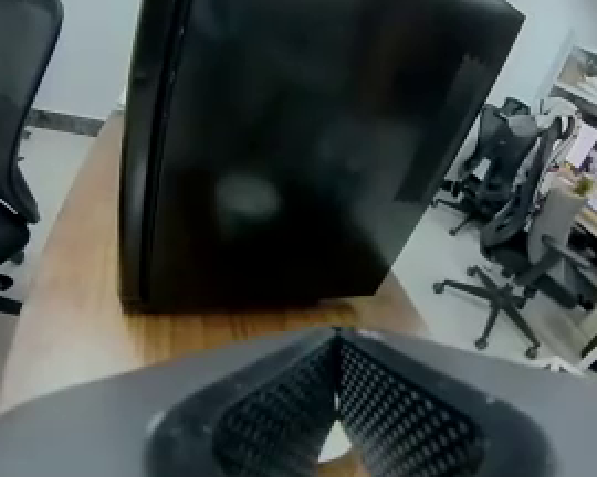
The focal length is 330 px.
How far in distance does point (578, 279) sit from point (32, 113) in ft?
10.18

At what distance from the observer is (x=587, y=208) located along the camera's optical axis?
5.128 feet

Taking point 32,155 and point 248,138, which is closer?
point 248,138

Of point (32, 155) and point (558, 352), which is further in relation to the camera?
point (558, 352)

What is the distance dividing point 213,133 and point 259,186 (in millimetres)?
76

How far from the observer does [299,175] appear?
0.34 metres

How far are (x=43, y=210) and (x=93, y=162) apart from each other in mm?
1032

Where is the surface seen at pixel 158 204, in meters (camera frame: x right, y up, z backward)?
(-0.136, 0.030, -0.312)

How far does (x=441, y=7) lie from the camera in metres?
0.24

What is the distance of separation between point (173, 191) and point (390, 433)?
278mm

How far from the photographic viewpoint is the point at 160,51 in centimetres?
21.9

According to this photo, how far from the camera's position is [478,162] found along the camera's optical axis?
7.212 ft

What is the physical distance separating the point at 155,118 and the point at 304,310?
35.4 cm

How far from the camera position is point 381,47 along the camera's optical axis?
0.26 meters

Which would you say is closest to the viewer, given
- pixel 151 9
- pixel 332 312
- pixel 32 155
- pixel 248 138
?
pixel 151 9

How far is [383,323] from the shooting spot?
0.54 m

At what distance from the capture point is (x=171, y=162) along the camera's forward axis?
28.5cm

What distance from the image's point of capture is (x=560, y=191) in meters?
1.23

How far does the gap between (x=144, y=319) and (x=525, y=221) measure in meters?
1.58

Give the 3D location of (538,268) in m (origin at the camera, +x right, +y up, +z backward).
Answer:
(1.045, -0.172, -1.287)

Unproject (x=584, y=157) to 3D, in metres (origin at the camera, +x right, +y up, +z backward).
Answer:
(2.187, 0.523, -1.992)

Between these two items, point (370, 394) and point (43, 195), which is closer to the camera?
point (370, 394)

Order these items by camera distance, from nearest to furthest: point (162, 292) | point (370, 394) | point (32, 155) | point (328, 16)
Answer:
point (370, 394)
point (328, 16)
point (162, 292)
point (32, 155)
